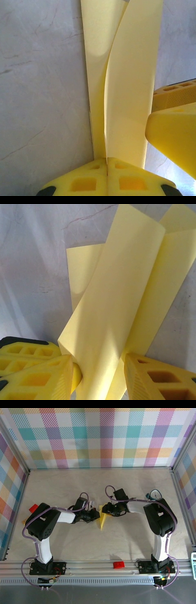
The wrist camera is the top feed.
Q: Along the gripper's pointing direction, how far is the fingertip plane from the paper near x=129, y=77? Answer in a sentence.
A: In the pointing direction, the distance still to close between the jaws and the paper near x=129, y=77 is 2.5 centimeters.
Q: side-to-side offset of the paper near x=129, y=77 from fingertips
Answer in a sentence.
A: The left-right offset of the paper near x=129, y=77 with respect to the end effector is 1.3 centimeters to the right.
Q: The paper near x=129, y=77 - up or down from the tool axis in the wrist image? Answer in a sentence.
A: In the gripper's camera frame, the direction toward the paper near x=129, y=77 is up.
